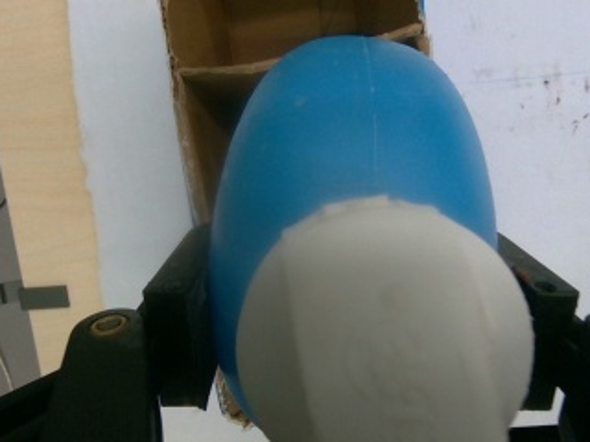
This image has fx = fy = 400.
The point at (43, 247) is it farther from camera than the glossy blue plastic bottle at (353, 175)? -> Yes
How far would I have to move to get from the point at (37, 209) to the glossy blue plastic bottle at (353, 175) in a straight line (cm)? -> 37.5 centimetres
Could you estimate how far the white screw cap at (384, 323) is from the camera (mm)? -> 50 millimetres
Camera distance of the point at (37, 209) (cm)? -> 35.4 centimetres
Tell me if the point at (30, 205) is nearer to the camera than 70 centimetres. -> Yes
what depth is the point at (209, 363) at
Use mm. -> 79 millimetres
